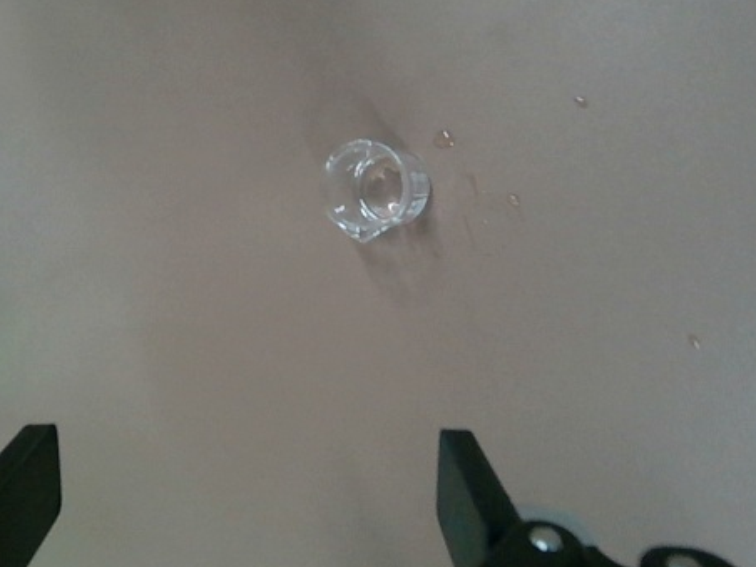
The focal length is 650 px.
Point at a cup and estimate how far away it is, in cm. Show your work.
Location: (377, 186)
Opposite edges: (327, 205), (420, 163)
Size in the image = sqrt((420 - 327)**2 + (205 - 163)**2) = 102 px
True size ~ 6.2 cm
Distance from the camera = focal length * true size / size in the image = 650 * 6.2 / 102 = 39.5 cm
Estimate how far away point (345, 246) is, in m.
0.397
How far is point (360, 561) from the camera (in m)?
0.398
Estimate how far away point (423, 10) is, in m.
0.373
